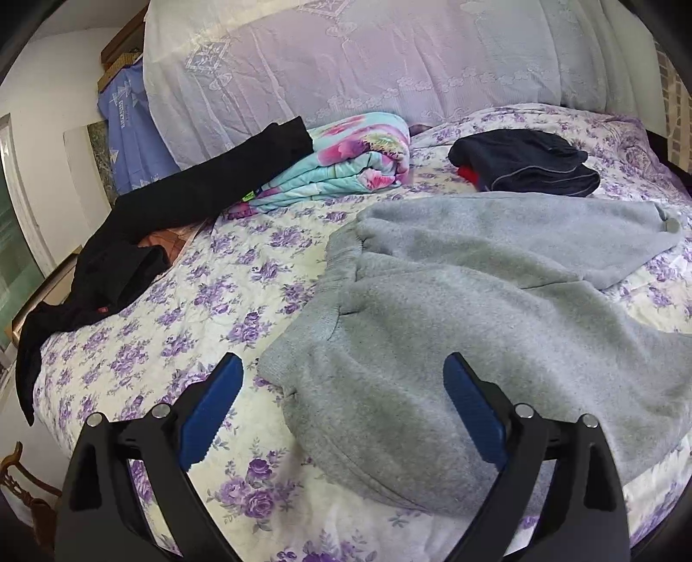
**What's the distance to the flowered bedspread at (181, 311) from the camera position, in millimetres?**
324 mm

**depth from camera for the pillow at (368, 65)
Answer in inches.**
24.6 in

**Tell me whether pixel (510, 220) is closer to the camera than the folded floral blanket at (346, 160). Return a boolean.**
True

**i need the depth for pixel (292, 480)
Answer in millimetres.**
128 mm

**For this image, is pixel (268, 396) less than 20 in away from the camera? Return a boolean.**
True

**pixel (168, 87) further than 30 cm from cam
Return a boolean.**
True

